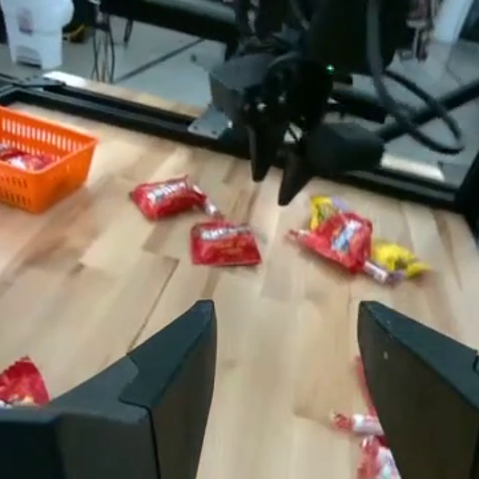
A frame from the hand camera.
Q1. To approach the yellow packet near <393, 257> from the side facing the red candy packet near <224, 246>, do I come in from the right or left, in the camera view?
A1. left

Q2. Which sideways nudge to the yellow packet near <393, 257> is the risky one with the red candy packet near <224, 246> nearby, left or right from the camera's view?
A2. left

